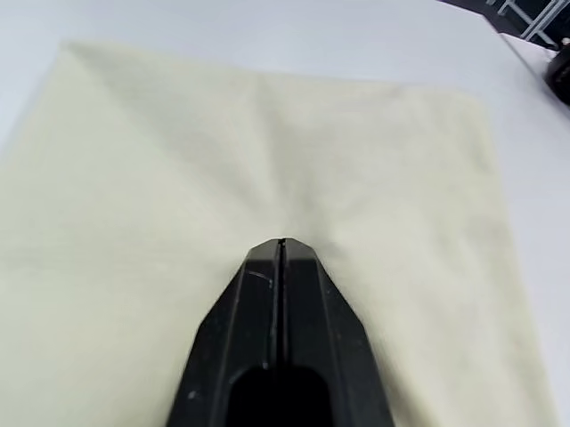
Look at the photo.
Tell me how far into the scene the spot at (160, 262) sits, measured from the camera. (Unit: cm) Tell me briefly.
It's roughly 8.6 centimetres from the lens.

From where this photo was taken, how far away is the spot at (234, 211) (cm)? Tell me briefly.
Its depth is about 10.0 centimetres.

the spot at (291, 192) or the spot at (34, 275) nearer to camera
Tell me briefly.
Closer: the spot at (34, 275)

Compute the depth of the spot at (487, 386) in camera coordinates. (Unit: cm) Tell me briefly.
8.1 centimetres from the camera.

